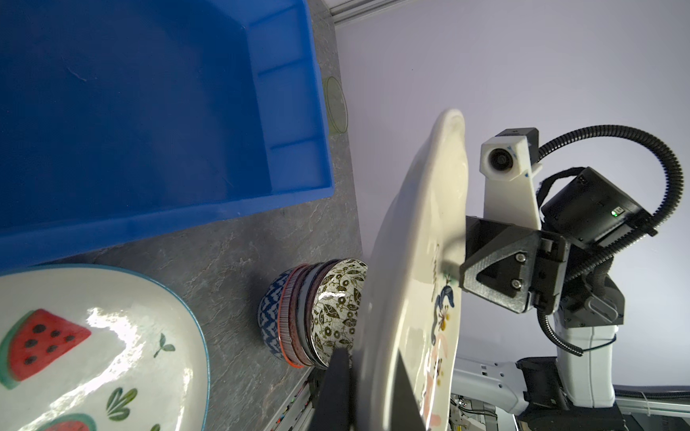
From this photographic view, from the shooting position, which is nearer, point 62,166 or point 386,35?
point 62,166

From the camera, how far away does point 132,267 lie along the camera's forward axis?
22.8cm

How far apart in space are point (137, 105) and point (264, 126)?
167 millimetres

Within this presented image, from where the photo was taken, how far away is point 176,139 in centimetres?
26.4

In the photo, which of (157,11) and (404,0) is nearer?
(157,11)

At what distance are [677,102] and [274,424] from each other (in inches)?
36.98

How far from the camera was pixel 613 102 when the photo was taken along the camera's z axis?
1.830 ft

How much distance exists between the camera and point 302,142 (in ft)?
1.22

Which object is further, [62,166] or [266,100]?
[266,100]

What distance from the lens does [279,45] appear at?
36.1cm

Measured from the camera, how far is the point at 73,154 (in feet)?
0.64

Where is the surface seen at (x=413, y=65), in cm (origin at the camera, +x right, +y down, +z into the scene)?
(18.3, -36.9, 69.1)

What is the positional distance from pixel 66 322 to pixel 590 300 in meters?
0.44

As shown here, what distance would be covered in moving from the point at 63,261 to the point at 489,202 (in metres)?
0.33

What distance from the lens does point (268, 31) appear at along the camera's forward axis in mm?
364

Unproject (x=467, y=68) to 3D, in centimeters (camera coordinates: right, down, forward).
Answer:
(30.9, -34.6, 65.1)

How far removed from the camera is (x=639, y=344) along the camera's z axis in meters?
0.58

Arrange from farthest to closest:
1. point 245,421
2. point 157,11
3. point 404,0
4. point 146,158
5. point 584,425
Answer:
point 404,0 > point 584,425 > point 245,421 > point 157,11 > point 146,158

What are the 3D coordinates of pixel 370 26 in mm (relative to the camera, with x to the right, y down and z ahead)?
(71, -479, 715)

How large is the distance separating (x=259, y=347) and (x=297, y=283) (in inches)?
4.18

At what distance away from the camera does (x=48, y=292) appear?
6.33 inches

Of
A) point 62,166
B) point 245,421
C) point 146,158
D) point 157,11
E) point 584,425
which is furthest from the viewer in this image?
point 584,425

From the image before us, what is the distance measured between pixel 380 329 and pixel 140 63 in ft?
0.96
